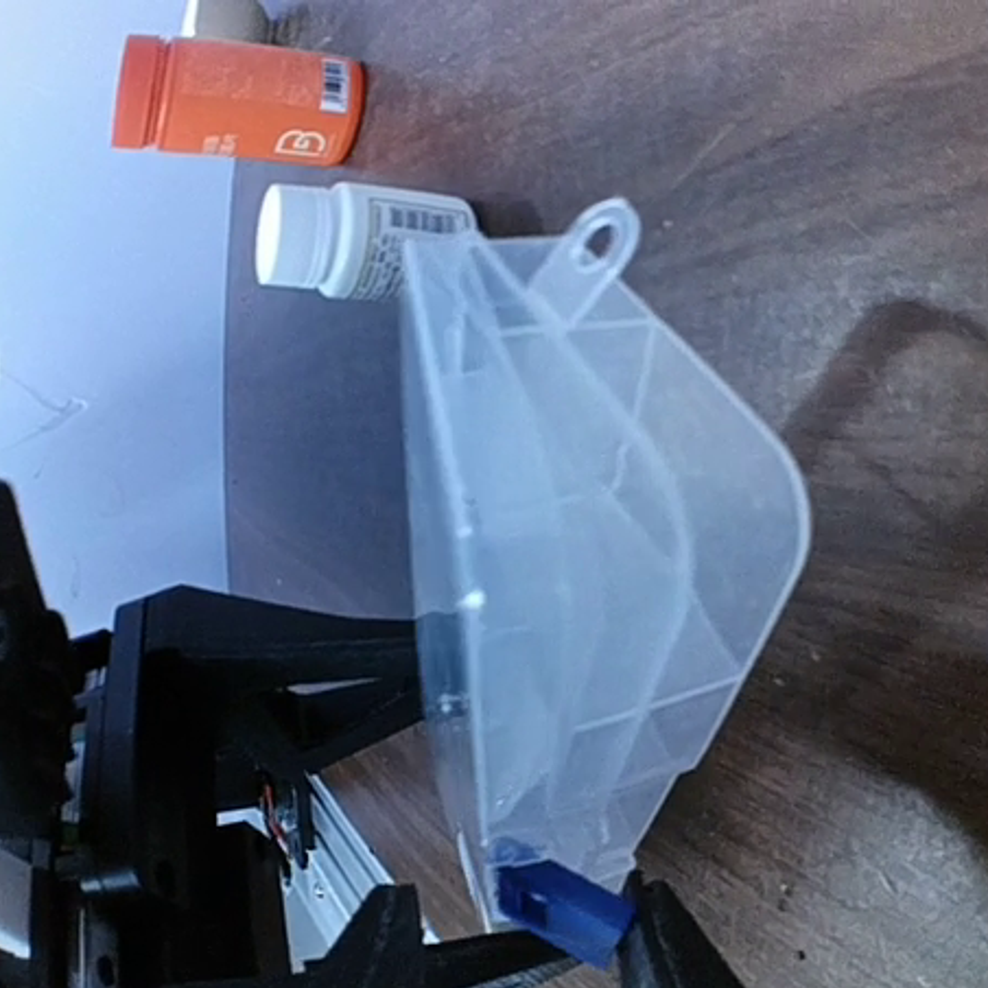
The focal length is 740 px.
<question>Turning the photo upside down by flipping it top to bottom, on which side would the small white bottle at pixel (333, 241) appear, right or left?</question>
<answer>Left</answer>
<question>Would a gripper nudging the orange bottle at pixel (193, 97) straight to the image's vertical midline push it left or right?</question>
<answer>Right</answer>
